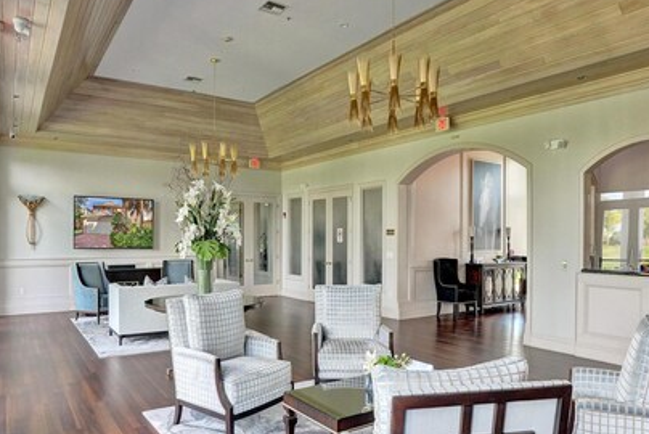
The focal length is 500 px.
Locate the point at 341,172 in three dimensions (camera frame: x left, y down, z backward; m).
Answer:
(-0.34, -0.89, -10.33)

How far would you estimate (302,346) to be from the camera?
21.3ft

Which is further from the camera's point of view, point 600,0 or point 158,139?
point 158,139

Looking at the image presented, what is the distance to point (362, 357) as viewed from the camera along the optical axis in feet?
14.2

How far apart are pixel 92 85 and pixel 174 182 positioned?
3.05 metres

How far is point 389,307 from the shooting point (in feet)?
29.4

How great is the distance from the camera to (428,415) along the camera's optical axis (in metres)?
1.60

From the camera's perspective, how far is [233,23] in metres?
5.73

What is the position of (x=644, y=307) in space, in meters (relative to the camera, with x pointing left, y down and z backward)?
(-3.55, 1.01, -5.53)

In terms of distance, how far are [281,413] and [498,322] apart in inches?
213

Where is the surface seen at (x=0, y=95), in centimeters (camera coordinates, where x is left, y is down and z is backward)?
(419, -156, -653)

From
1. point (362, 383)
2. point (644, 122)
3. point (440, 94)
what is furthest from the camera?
point (440, 94)

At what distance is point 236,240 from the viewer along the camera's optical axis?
15.7 feet

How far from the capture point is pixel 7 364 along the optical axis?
549 centimetres

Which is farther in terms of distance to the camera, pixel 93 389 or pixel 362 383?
pixel 93 389

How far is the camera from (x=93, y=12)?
485 cm

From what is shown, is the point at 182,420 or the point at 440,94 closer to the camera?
the point at 182,420

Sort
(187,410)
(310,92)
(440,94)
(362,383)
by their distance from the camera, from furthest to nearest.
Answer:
(310,92) → (440,94) → (187,410) → (362,383)

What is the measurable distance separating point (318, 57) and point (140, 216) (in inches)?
216

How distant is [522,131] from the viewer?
6848mm

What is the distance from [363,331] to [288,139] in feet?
19.4

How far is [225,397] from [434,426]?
7.08 ft

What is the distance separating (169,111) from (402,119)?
413 centimetres
